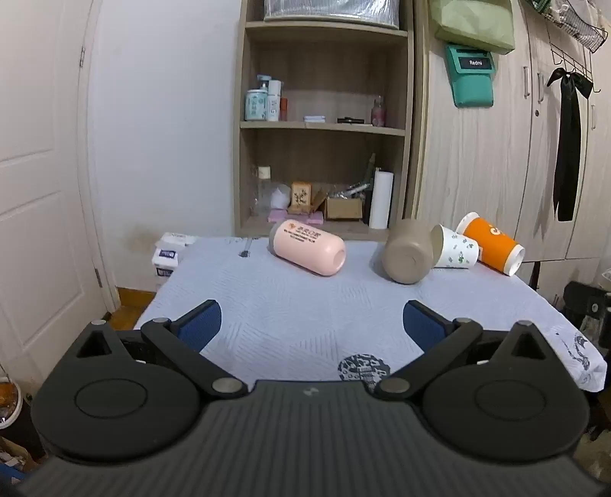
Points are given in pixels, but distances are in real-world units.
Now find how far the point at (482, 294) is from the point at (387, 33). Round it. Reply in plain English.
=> 71 centimetres or so.
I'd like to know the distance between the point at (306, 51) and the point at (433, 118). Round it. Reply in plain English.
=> Estimated: 55 centimetres.
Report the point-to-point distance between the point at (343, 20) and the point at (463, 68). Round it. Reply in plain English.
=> That's roughly 34 centimetres.
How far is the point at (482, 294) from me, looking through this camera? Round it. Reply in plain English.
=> Around 37 centimetres.
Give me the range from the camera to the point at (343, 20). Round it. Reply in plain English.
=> Somewhere near 61 centimetres.
